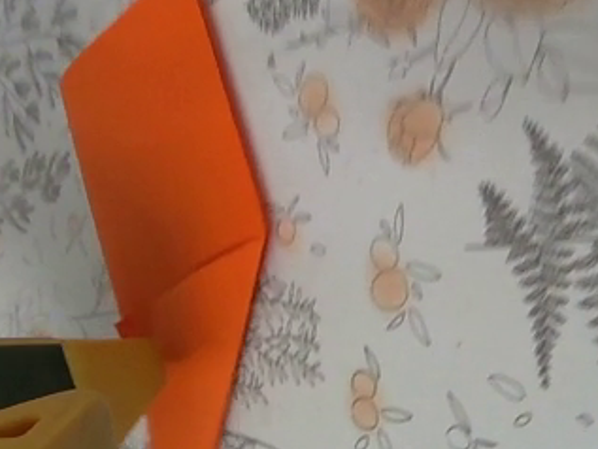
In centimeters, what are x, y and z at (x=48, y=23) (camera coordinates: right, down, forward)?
(-11.2, -9.0, 33.6)

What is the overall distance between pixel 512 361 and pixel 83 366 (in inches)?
4.73

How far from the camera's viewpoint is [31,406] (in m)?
0.091

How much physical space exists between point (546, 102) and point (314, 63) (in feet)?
0.252

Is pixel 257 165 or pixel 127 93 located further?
pixel 127 93

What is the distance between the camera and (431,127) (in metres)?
0.189

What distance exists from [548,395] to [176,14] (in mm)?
177

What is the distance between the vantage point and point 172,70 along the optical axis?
26.5cm

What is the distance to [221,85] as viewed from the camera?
24.7 centimetres

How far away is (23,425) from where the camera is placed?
0.287 ft

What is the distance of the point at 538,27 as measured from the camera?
16.5cm

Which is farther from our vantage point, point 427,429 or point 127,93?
point 127,93

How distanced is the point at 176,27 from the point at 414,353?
0.142 metres

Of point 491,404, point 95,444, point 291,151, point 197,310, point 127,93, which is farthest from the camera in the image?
point 127,93

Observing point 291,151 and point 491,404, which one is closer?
point 491,404

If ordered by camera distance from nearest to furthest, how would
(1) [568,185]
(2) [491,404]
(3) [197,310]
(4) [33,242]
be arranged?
1. (1) [568,185]
2. (2) [491,404]
3. (3) [197,310]
4. (4) [33,242]

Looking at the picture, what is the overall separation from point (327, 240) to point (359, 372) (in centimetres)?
3.8

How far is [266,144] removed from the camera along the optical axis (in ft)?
0.773

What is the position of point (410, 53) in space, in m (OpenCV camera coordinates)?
(0.029, -0.045, 0.192)

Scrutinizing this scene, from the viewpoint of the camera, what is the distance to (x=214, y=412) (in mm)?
259

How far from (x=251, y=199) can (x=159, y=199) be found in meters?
0.049

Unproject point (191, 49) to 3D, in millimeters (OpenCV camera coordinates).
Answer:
(-37, -60, 256)

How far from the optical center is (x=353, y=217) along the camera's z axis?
0.211 metres
